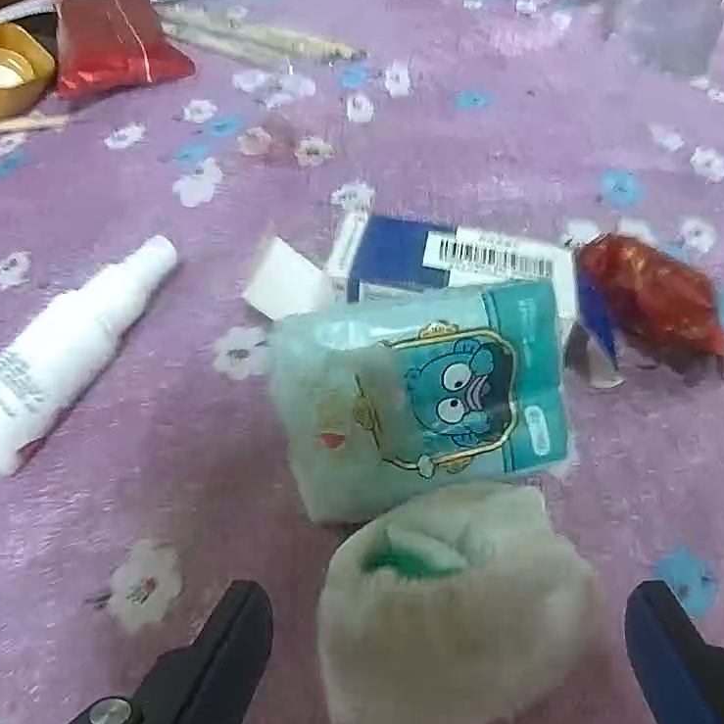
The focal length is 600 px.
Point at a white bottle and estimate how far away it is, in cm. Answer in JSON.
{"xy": [43, 371], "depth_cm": 15.5}
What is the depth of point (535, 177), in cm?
26.1
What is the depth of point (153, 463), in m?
0.169
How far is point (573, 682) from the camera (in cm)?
15.0
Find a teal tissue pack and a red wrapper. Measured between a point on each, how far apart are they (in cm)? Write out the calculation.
Teal tissue pack: at (397, 398), depth: about 15.0 cm
Red wrapper: at (658, 300), depth: about 19.7 cm
Offset in the image plane: about 9.3 cm
Depth offset = 19.7 - 15.0 = 4.7 cm
Distance = sqrt(offset in the image plane^2 + depth offset^2) = sqrt(9.3^2 + 4.7^2) = 10.4 cm
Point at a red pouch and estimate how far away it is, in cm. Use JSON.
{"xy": [114, 44], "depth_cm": 27.4}
